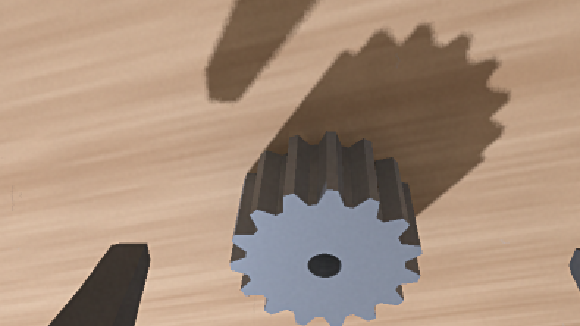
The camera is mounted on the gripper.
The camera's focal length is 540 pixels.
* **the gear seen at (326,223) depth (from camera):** 4 inches
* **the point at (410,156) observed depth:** 5 inches
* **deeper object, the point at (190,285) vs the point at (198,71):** the point at (190,285)
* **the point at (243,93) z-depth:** 5 inches
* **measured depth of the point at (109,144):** 5 inches
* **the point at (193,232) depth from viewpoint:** 6 inches
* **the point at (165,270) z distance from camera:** 6 inches
